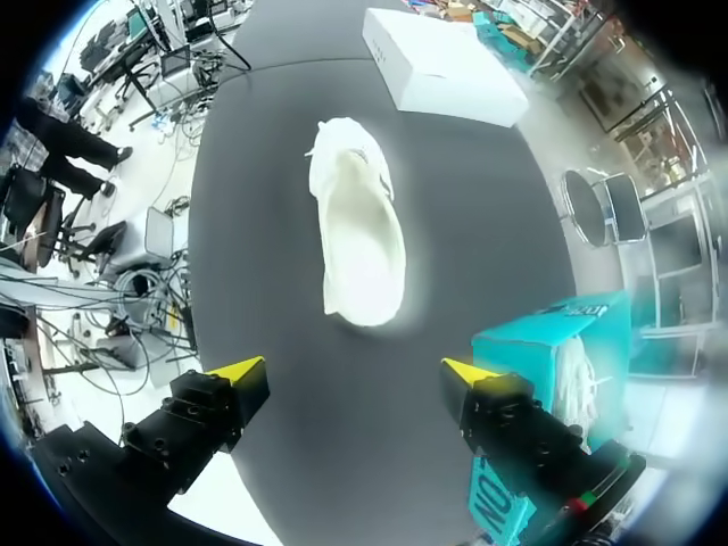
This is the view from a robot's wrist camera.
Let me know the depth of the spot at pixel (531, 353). 7.6 inches.
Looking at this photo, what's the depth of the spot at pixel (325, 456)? 10.9 inches.
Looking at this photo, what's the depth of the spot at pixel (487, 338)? 11.0 inches.
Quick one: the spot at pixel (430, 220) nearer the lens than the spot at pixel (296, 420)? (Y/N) N.
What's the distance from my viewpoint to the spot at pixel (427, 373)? 12.1 inches.
